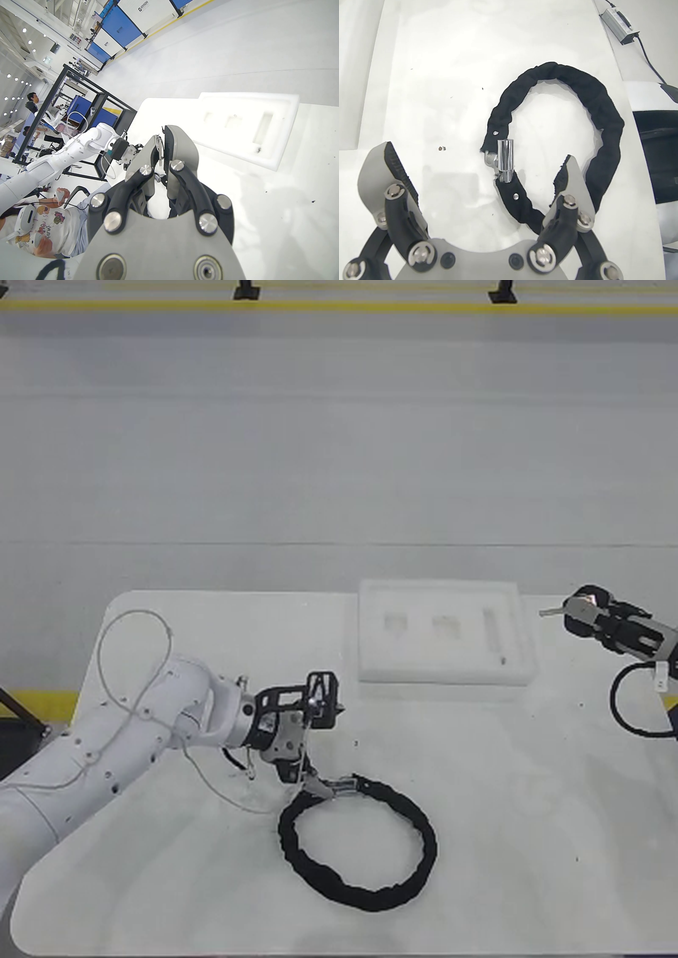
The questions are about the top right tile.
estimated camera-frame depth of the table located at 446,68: 0.23 m
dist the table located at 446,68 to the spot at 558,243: 0.25 m
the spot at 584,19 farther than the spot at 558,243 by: 0.25 m
